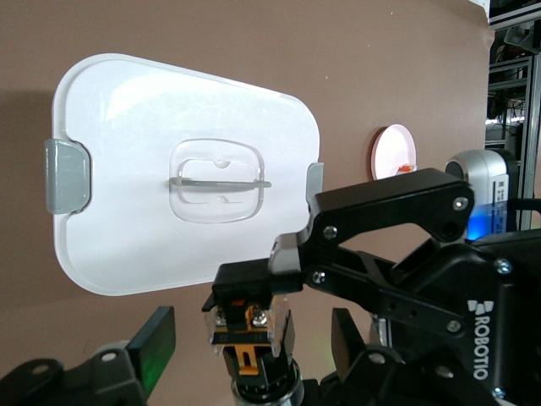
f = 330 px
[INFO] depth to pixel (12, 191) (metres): 0.389
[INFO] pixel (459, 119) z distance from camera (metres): 1.082
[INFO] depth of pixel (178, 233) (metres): 0.366
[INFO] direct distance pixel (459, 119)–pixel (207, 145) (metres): 1.015
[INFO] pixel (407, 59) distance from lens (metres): 0.864
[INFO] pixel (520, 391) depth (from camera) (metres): 0.140
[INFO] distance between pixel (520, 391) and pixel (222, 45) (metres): 0.559
